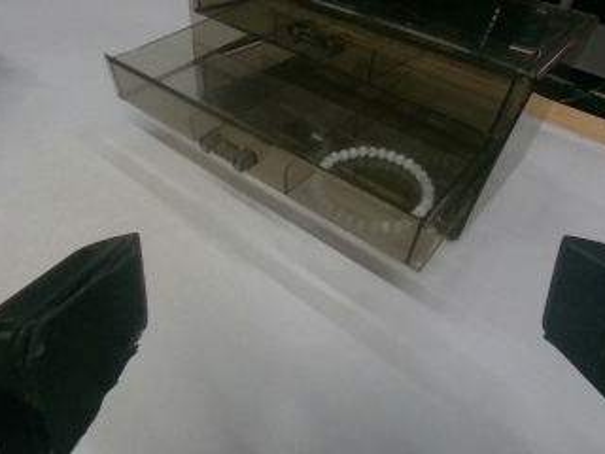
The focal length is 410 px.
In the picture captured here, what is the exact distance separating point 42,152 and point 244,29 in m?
0.160

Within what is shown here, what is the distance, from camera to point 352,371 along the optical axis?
0.186 meters

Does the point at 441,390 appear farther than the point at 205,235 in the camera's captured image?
No

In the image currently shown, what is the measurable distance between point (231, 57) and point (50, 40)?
235 millimetres

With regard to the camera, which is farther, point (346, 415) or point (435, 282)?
point (435, 282)

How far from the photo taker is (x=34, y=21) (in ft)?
1.404

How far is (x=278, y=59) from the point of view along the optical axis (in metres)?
0.264

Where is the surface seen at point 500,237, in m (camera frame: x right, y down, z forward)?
(0.122, 0.006, 0.254)

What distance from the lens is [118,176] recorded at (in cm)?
26.6

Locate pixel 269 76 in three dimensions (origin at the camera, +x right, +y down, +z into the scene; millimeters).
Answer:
(-22, -101, 276)

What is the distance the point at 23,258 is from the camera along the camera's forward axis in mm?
215

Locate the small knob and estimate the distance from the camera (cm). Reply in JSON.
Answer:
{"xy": [227, 150], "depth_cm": 21.7}

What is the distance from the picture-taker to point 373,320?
205 mm

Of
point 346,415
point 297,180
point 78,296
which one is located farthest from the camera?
point 297,180

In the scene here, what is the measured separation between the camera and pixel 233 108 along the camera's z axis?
316mm

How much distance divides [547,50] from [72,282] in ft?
0.744

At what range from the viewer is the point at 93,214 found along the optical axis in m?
0.241

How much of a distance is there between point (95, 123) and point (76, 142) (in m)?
0.026
